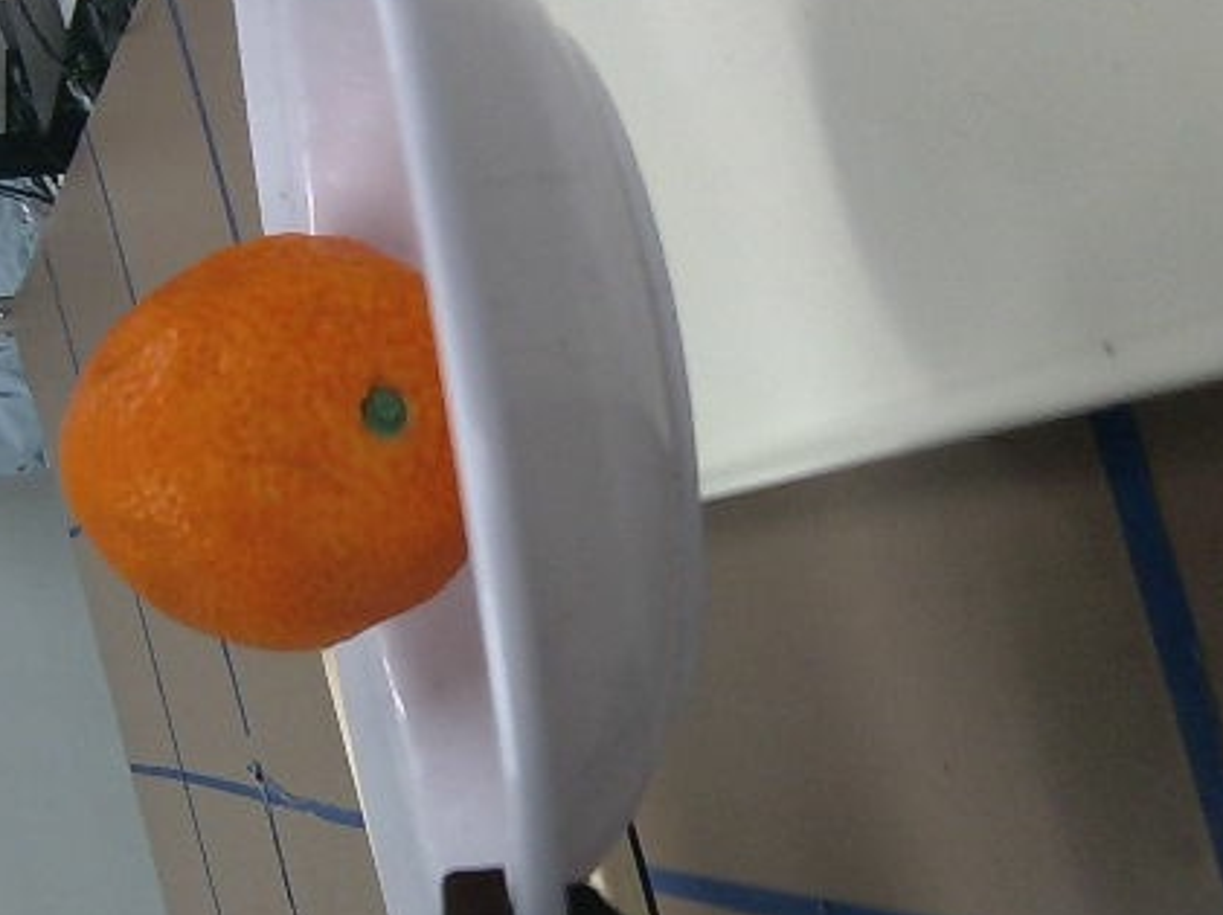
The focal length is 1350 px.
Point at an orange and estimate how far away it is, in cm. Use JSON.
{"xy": [254, 451], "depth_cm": 14.8}
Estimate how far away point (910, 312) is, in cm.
30.9
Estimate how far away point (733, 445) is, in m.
0.37
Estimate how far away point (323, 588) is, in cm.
15.4
